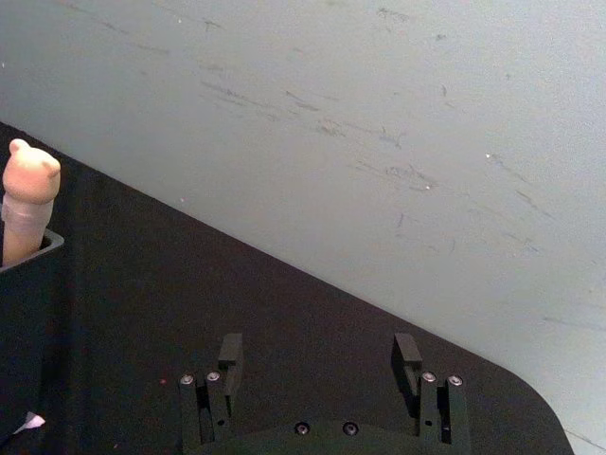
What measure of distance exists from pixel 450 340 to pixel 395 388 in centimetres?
12.5

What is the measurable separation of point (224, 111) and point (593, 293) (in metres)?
0.435

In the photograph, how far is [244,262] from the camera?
1.391 feet

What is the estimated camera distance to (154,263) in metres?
0.376

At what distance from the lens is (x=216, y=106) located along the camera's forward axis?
0.420 m

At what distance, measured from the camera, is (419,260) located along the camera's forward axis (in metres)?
0.417

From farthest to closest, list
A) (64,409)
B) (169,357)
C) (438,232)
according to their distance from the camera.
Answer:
(438,232)
(169,357)
(64,409)

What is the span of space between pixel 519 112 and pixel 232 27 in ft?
0.963

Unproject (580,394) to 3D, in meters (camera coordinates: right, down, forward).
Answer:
(0.320, 0.190, 0.422)

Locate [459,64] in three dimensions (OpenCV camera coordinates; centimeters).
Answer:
(14.6, -14.9, 34.0)

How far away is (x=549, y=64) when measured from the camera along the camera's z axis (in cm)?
32.1

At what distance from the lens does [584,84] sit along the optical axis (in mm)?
319

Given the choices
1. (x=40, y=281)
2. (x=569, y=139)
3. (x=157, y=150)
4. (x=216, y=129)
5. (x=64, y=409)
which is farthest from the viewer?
(x=157, y=150)

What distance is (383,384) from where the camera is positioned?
0.355 meters

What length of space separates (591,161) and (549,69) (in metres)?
0.093

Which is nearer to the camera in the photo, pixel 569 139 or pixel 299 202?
pixel 569 139

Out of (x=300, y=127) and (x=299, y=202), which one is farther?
(x=299, y=202)

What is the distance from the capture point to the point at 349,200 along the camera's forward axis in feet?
1.363

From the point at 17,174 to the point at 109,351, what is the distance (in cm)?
19.1

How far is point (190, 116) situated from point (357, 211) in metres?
0.222

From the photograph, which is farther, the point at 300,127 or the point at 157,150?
the point at 157,150

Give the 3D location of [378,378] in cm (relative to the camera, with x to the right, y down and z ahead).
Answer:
(7.5, 14.5, 35.8)

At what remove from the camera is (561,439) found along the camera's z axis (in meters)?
0.379
